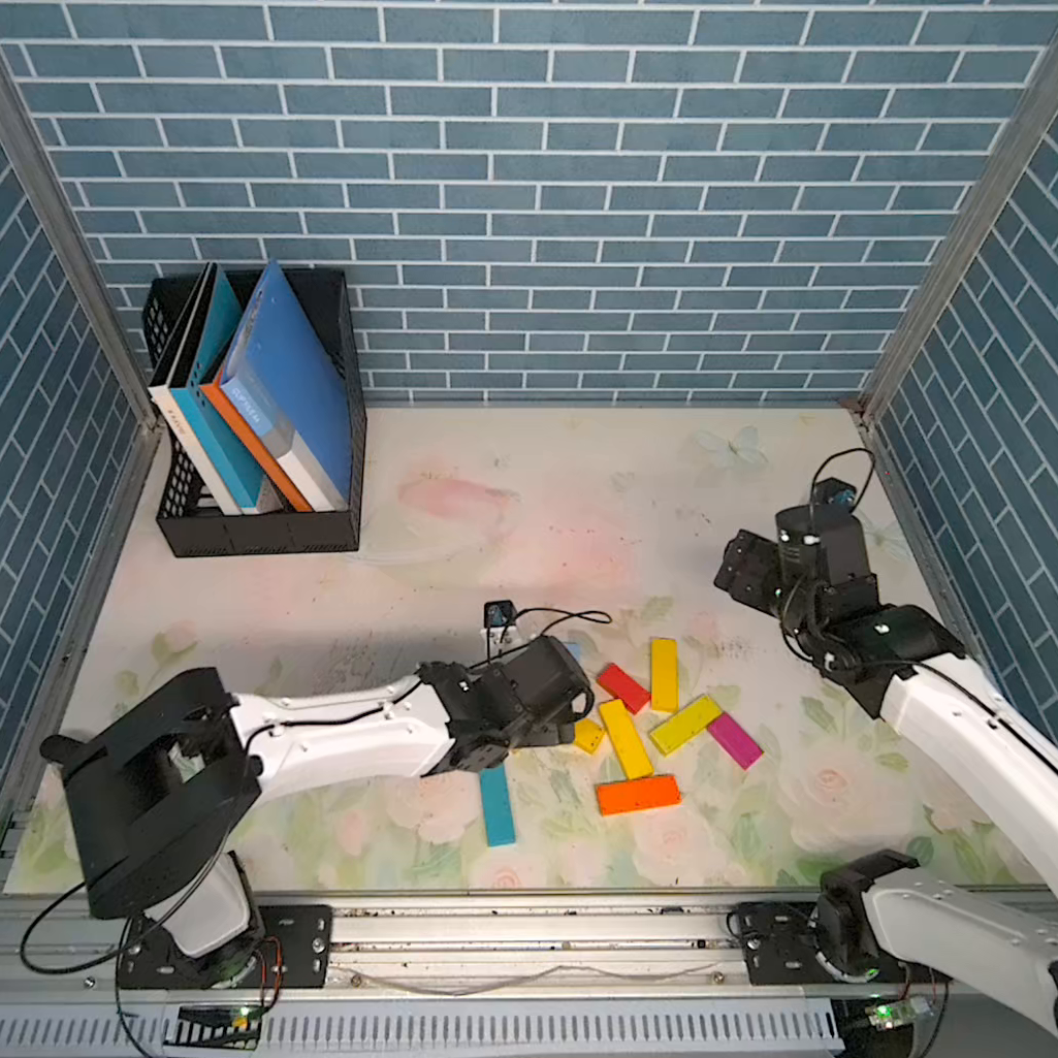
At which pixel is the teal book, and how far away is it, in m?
(221, 449), 0.893 m
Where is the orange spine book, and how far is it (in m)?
(273, 473), 0.944 m
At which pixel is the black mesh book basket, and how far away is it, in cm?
(196, 519), 110.4 cm
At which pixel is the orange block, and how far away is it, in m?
(622, 798), 0.851 m
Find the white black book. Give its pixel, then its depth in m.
(210, 477), 0.933 m
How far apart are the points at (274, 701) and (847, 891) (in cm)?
52.9
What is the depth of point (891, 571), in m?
1.061
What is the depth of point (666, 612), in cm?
100.3
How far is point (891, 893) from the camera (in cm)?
62.8
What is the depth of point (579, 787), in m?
0.857
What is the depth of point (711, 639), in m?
0.978
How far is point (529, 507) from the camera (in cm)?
111.4
